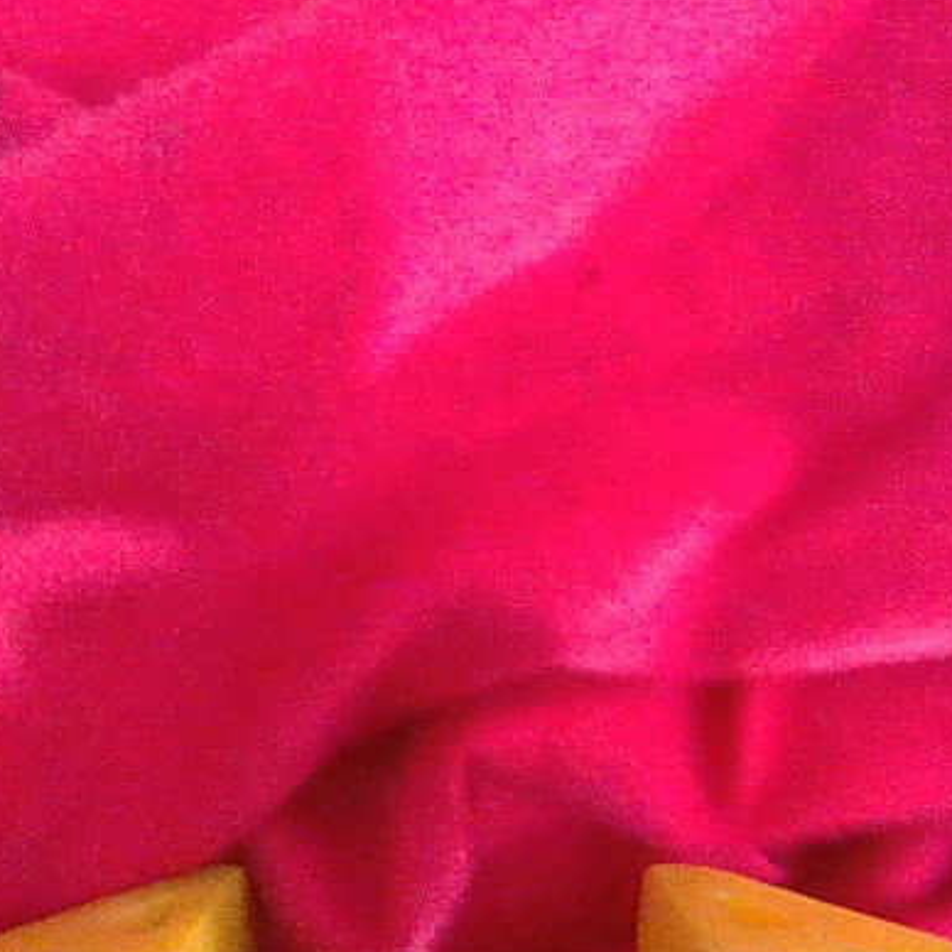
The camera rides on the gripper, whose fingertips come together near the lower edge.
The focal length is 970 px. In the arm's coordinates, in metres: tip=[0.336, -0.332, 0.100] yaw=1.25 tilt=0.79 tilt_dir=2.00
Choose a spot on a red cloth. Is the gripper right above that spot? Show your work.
Red cloth: pixel (413, 572)
Going straight down, the gripper lands at: (448, 917)
Gap right in the picture ≈ -0.013 m
Gap up in the picture ≈ 0.033 m
Picture right, in the arm's axes = (cos(yaw), sin(yaw)) = (cos(1.25), sin(1.25)) = (0.315, 0.949)
Picture up, in the arm's axes = (-sin(yaw), cos(yaw)) = (-0.949, 0.315)
Move = gap right × picture right + gap up × picture up = -0.013 × (0.315, 0.949) + 0.033 × (-0.949, 0.315) = (-0.035, -0.002) m
New position = tip + move = (0.336, -0.332) + (-0.035, -0.002) = (0.301, -0.334) m
Length of the move = √((-0.035)² + (-0.002)²) = 0.035 m
Lined up (within 0.02 m)? 0.035 ≥ 0.02, so no
